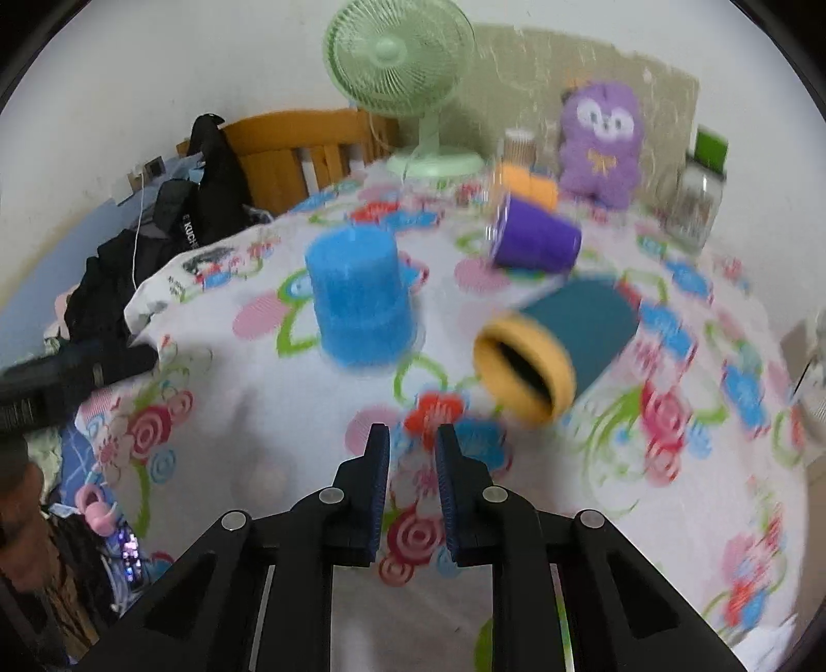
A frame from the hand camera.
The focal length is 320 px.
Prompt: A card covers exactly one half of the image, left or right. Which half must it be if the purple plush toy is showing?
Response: left

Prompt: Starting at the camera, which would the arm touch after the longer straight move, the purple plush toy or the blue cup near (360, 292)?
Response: the purple plush toy

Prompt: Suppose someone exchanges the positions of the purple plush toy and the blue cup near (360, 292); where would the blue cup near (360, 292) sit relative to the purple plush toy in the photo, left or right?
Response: right

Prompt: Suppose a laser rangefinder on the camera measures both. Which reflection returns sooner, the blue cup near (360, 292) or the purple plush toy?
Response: the blue cup

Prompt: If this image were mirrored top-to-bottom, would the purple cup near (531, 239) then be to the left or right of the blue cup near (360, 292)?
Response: right

